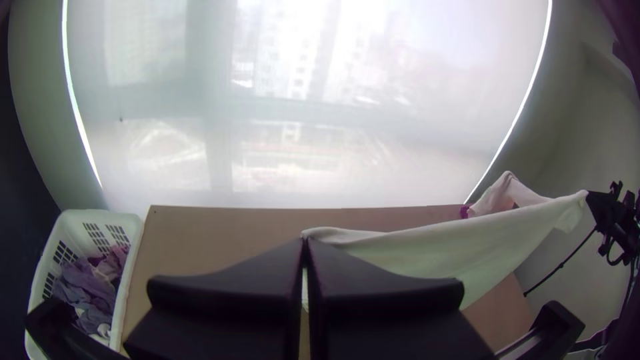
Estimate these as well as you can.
How far is the spot at x=274, y=261 from where the picture was taken?
About 2.8 in.
Along the viewing direction, how far away is the spot at x=440, y=184?
Somewhere near 39.2 in.
Checking: how far is the spot at x=237, y=99 from my camera right now?
Approximately 25.7 in.
